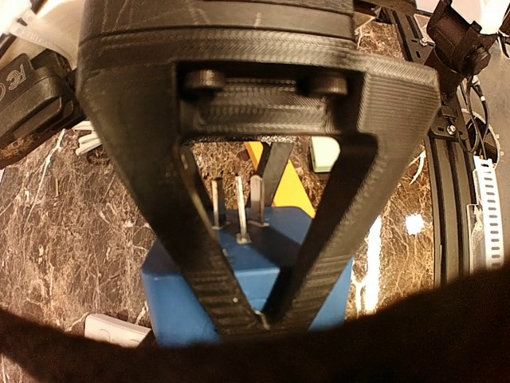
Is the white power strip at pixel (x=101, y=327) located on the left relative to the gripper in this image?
yes
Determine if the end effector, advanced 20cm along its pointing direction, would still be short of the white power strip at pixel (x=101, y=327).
no
